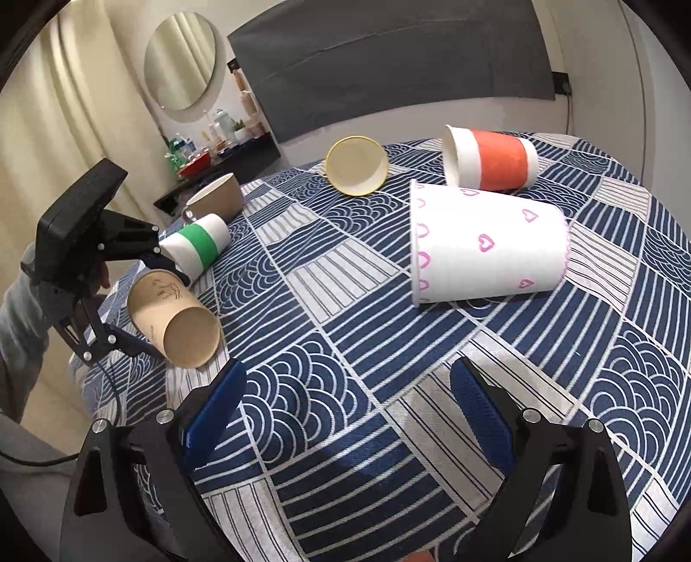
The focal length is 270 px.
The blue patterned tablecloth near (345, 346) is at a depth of 164 millimeters.
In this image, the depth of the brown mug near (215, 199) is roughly 378 millimeters.
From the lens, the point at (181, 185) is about 1006 millimeters away.
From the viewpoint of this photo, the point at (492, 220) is 113 millimeters away.
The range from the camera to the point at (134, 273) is 479 millimeters.
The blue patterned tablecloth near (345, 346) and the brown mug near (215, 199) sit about 349 millimeters from each other.
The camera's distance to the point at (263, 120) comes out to 968 millimeters.
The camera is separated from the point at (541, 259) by 109 millimeters.
